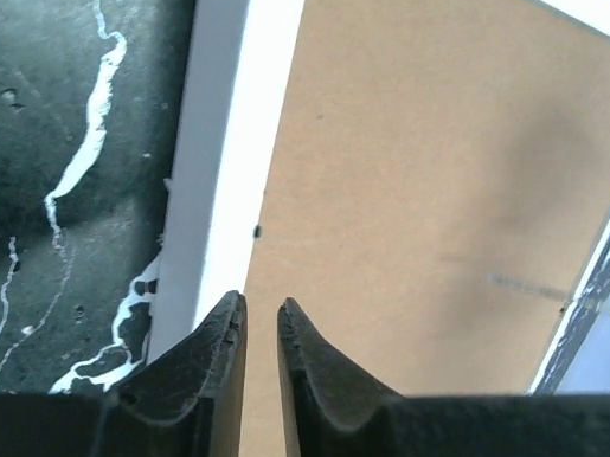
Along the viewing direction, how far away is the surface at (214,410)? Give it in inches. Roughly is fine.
3 in
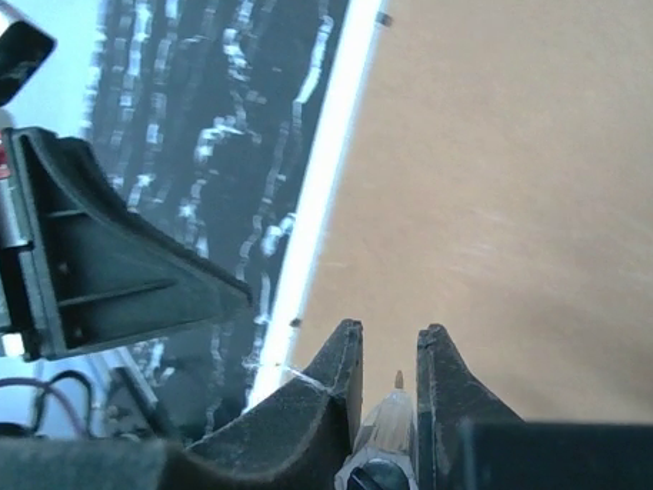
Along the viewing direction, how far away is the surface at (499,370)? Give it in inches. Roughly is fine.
8 in
